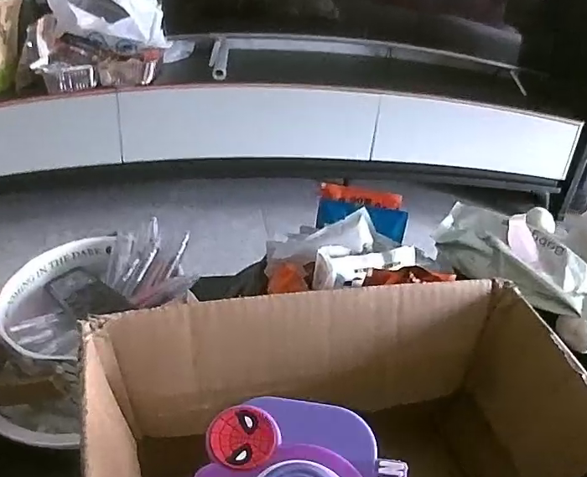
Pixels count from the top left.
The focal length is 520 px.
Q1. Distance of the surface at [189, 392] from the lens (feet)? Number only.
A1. 0.8

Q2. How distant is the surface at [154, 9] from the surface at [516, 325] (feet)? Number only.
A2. 4.2

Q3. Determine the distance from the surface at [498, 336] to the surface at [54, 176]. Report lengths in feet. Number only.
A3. 4.1

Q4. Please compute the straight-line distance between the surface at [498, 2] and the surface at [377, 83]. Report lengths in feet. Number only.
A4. 1.8

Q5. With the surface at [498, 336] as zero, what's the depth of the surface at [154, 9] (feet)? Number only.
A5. 3.2

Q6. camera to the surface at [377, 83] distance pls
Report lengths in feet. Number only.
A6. 4.4

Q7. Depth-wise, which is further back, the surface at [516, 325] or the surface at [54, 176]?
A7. surface at [54, 176]

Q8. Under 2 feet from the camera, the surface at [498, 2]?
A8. no

